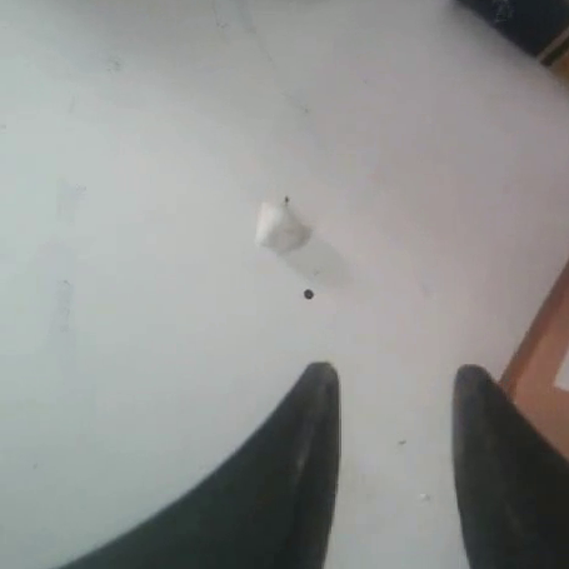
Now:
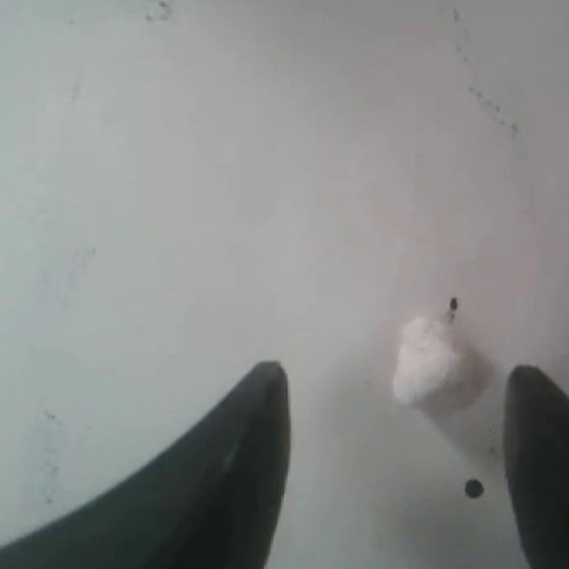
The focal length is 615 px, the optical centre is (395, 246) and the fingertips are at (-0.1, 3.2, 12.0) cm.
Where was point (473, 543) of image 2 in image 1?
[311, 323]
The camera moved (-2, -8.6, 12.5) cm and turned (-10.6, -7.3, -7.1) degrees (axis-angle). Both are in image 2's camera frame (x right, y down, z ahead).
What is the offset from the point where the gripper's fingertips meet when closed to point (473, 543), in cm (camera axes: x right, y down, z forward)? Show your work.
In image 1: (311, 323)
Lens distortion: small
Corrected for the turn = (311, 323) rotated by (10.6, 7.3, 7.1) degrees = (388, 203)
Disparity in y = 203 - 543 = -340 px
Pixels from centre = 203 - 246 = -43 px
Depth = (focal length * move down - pixels from centre * move ahead) / disparity = (615 * (-8.6) - (-43) * 12.5) / (-340) = (-5289 - (-537.5)) / (-340) = -4751.5 / (-340) = 14.0 cm
Right of the camera = (x - centre x) * depth / focal length = (473 - 395) * 14.0 / 615 = 1.8 cm
Down from the camera = (y - centre y) * depth / focal length = (543 - 246) * 14.0 / 615 = 6.8 cm
Offset = (right, down, depth) - fingertips = (1.8, 6.8, 14.0) - (-0.1, 3.2, 12.0) = (1.9, 3.6, 2.0) cm
Between the fingers? no
